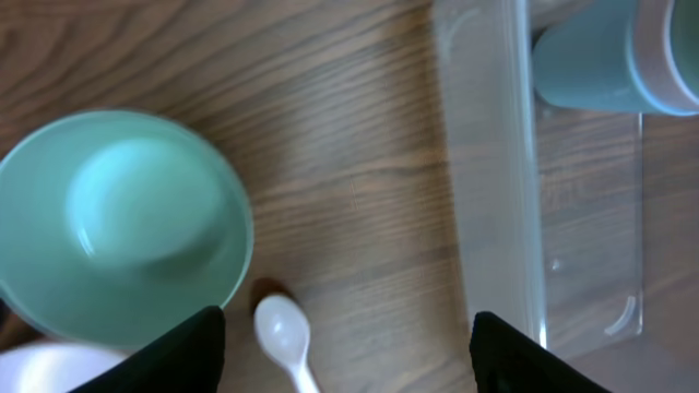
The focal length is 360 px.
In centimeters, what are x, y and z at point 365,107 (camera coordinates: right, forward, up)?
(0.9, 23.2, 5.9)

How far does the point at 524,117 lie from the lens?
0.254m

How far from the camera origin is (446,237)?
25.9 cm

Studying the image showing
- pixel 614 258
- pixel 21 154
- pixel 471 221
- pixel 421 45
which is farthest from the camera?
pixel 614 258

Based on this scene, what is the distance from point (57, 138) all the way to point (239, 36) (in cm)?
10.9

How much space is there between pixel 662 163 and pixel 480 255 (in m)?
0.173

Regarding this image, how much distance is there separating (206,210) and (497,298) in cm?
22.4

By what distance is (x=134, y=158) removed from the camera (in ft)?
0.680

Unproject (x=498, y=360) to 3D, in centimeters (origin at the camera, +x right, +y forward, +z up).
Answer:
(3.3, 7.9, -3.6)

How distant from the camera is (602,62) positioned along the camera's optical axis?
180 millimetres

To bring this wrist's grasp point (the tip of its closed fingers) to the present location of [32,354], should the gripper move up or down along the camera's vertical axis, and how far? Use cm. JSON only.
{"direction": "down", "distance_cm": 4.3}

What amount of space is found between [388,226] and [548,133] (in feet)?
0.455

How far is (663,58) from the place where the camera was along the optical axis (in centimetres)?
15.2

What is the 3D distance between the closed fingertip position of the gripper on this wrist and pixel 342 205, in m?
0.148

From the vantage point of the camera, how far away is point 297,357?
24.1 cm

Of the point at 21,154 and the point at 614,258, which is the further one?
the point at 614,258

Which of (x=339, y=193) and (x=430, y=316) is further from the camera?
(x=430, y=316)

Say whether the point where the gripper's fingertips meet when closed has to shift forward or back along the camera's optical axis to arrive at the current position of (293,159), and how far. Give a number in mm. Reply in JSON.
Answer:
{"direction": "forward", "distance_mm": 133}

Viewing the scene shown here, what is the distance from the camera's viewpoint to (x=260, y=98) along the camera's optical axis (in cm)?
21.8

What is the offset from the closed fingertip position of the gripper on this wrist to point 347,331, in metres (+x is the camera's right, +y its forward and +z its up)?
(-0.001, 0.161, -0.063)

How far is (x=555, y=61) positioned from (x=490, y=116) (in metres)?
0.050

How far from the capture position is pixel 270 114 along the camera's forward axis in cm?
22.1

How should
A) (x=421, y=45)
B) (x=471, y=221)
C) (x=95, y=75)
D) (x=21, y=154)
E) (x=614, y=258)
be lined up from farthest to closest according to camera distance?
(x=614, y=258)
(x=471, y=221)
(x=421, y=45)
(x=95, y=75)
(x=21, y=154)

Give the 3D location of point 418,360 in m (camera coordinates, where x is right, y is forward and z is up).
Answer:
(0.052, 0.273, -0.126)

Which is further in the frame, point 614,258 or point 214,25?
point 614,258

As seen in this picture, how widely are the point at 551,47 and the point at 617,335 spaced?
25.7 cm

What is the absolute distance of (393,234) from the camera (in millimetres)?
251
